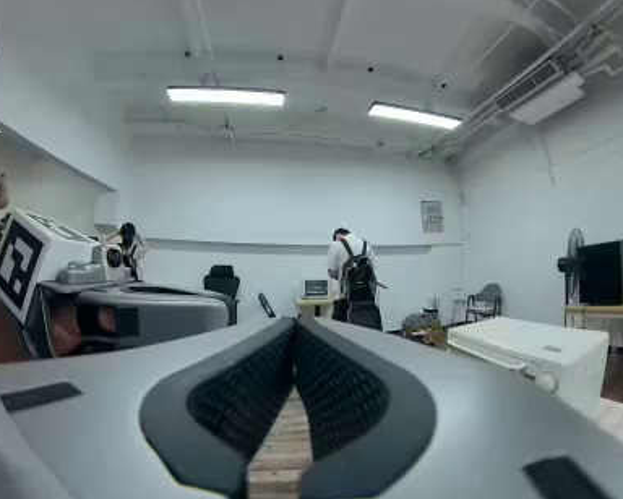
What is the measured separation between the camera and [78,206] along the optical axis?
8.476 feet

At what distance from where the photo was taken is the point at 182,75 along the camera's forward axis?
2.249 m

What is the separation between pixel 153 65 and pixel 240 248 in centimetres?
269.0

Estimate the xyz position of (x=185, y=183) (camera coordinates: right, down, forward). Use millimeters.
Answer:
(-1886, -929, 3293)

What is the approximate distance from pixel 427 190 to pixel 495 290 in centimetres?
196.3

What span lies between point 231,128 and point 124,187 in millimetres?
1974

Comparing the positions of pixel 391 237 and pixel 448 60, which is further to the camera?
pixel 391 237

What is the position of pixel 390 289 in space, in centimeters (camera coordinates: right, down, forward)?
(123.2, 64.7, 382.8)

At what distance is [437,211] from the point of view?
3958mm

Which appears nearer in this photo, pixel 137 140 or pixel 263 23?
pixel 263 23

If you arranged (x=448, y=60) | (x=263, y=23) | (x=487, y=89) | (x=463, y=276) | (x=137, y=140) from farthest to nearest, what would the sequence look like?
(x=463, y=276) > (x=137, y=140) > (x=487, y=89) > (x=448, y=60) > (x=263, y=23)

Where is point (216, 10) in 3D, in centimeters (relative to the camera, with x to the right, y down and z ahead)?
(-90.8, -221.3, 152.1)

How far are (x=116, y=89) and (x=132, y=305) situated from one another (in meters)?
3.910

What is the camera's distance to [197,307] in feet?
0.469

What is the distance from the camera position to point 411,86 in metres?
2.571

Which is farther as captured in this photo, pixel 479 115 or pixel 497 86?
pixel 479 115

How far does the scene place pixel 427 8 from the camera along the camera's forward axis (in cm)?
148.4

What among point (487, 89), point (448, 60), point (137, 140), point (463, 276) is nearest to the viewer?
point (448, 60)

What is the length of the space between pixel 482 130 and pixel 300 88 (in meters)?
3.017

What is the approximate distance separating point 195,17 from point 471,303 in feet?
16.919

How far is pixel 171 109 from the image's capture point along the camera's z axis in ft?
9.197

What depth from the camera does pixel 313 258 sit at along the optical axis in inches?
142.82

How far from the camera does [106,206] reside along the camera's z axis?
2.966 m
